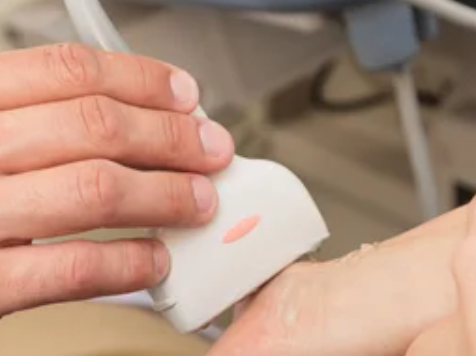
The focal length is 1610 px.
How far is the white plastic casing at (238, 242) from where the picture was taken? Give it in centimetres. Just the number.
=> 51.0
